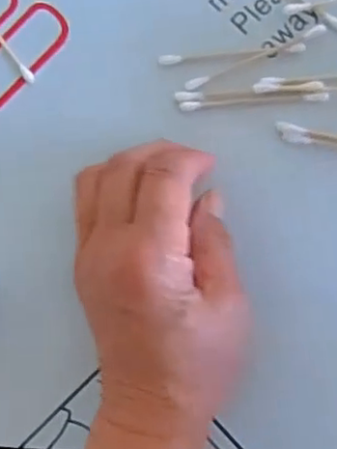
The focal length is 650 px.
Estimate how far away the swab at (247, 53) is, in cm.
33.2
